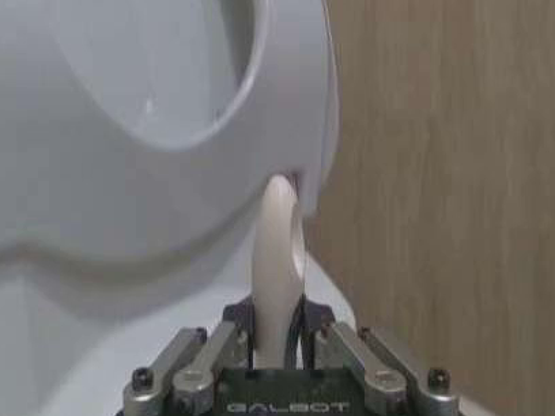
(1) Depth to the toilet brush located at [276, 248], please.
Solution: 19.3 cm
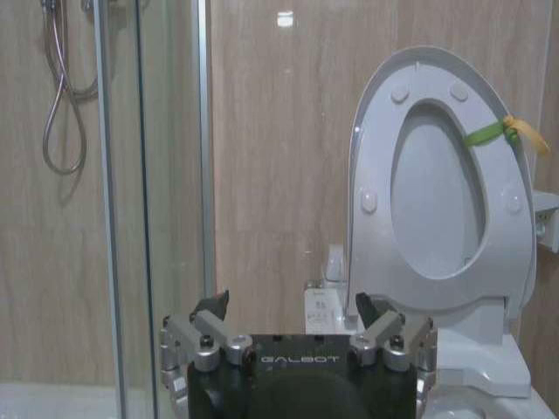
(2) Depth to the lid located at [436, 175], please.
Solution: 65.9 cm
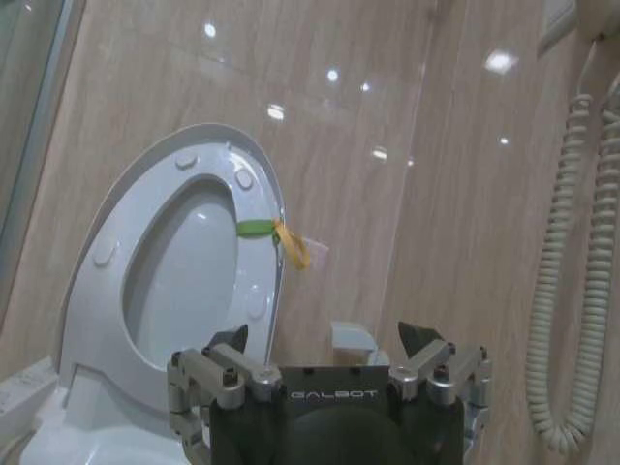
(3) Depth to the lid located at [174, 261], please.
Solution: 65.0 cm
